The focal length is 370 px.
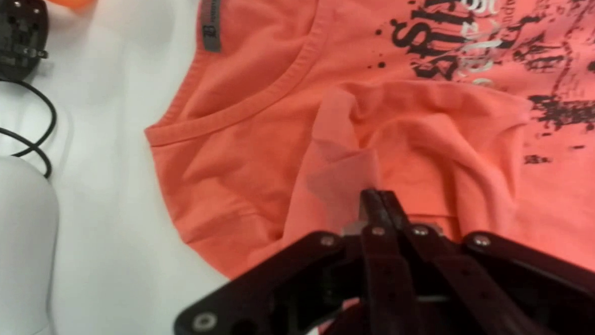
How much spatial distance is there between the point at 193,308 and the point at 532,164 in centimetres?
24.7

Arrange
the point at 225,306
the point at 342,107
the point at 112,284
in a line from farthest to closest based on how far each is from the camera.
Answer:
the point at 112,284 → the point at 342,107 → the point at 225,306

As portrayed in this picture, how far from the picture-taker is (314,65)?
0.887 feet

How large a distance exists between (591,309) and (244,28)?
254mm

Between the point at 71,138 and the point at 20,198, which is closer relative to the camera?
the point at 20,198

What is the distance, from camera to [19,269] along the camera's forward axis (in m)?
0.267

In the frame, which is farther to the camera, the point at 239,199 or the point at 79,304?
the point at 79,304

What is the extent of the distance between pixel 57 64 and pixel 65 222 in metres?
0.125

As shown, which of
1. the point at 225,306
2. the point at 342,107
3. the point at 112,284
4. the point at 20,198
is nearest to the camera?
the point at 225,306

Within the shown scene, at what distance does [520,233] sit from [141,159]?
0.917 feet

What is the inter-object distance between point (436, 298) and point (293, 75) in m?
0.206

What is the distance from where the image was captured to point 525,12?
0.248 metres

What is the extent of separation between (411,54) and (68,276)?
313 millimetres

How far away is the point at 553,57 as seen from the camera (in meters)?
0.244

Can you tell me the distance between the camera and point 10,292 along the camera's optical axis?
10.36 inches

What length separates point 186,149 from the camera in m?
0.276

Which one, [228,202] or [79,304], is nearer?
[228,202]

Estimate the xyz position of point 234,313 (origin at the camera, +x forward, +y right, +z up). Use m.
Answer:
(0.089, -0.015, -0.035)

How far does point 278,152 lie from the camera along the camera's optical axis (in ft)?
0.887

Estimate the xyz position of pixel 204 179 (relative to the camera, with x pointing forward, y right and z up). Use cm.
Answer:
(27.6, -6.9, -0.9)

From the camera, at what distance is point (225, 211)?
269 millimetres

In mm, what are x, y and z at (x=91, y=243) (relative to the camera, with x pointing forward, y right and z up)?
(296, -162, -60)

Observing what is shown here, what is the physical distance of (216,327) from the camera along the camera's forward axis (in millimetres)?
85
